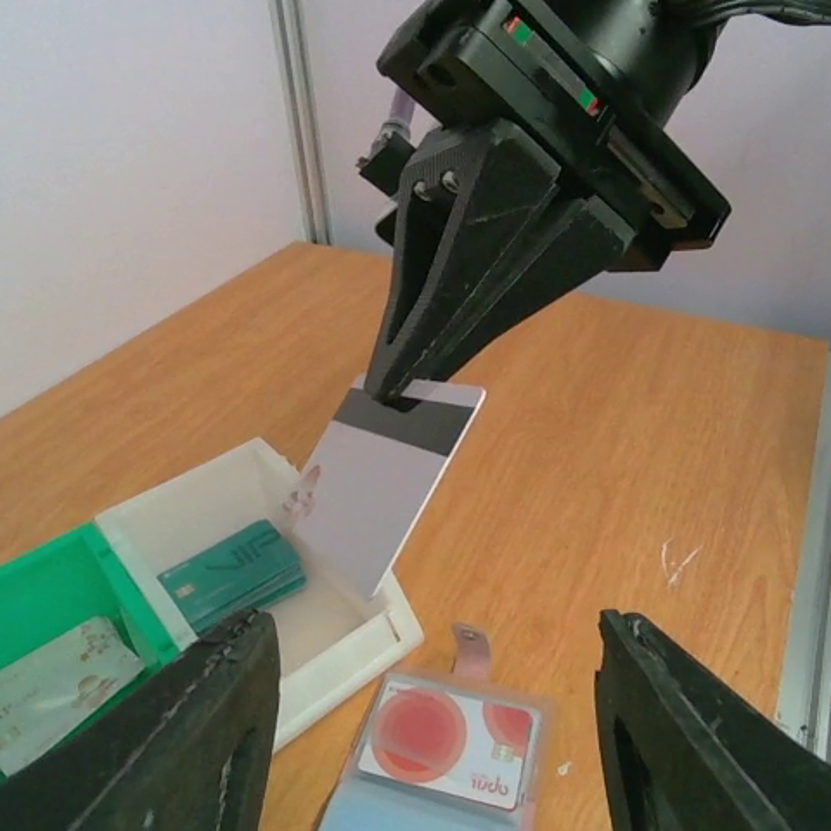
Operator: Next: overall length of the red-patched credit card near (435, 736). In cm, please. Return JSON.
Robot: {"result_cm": 9.3}
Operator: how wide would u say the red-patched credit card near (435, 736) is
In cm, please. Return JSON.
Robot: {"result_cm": 5.5}
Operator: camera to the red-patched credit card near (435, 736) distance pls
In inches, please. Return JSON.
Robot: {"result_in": 14.8}
